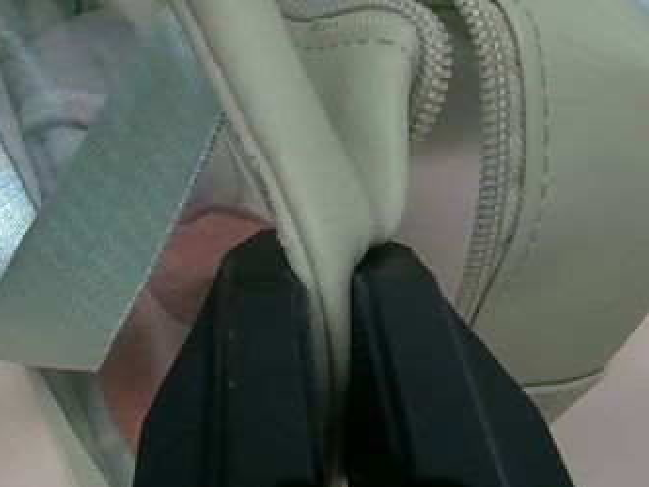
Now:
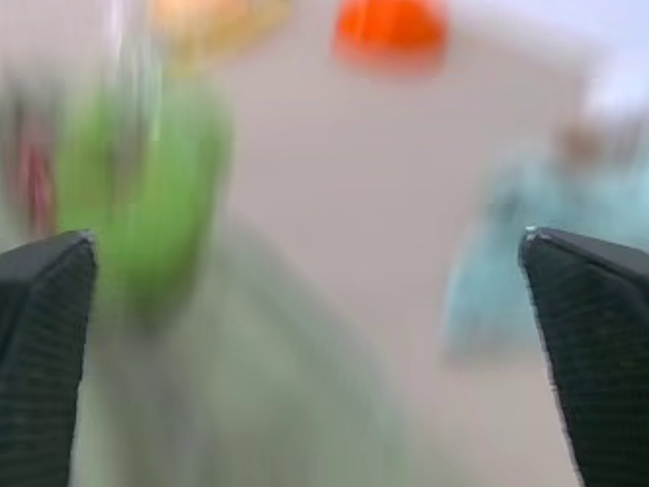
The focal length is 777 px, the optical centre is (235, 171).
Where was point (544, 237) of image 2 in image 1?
on the gripper
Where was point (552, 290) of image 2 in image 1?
on the gripper
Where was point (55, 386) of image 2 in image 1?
on the gripper
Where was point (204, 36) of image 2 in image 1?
out of view
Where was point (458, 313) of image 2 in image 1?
hidden
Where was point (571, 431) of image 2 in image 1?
on the gripper
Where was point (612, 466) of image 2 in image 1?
on the gripper
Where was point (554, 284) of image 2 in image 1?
on the gripper
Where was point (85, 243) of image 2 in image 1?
on the gripper
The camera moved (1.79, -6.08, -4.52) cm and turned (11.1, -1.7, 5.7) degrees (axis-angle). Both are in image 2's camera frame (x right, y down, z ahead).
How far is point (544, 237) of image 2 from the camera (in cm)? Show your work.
Same point in image 1: it moves with the camera, so can't triangulate
Depth by eye ≈ 10.0 cm
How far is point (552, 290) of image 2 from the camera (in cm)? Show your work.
Same point in image 1: it moves with the camera, so can't triangulate
Depth by eye ≈ 9.7 cm
